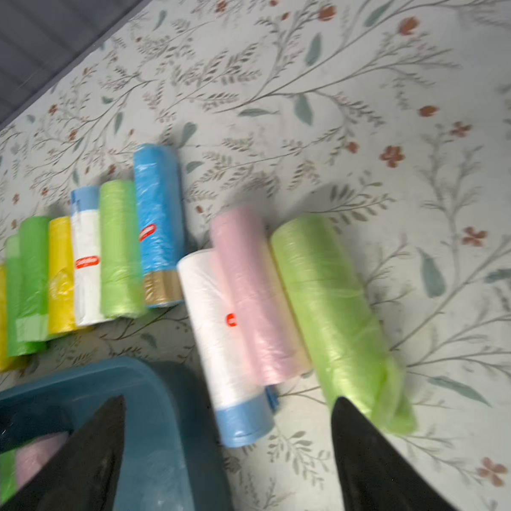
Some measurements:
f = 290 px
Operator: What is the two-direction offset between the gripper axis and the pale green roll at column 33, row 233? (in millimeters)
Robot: Left: 251 mm, down: 56 mm
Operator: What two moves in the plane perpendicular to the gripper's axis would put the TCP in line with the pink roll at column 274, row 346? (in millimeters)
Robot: Right: 30 mm, down: 58 mm
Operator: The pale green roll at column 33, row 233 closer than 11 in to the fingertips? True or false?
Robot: False
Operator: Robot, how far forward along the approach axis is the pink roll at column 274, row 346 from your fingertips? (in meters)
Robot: 0.089 m
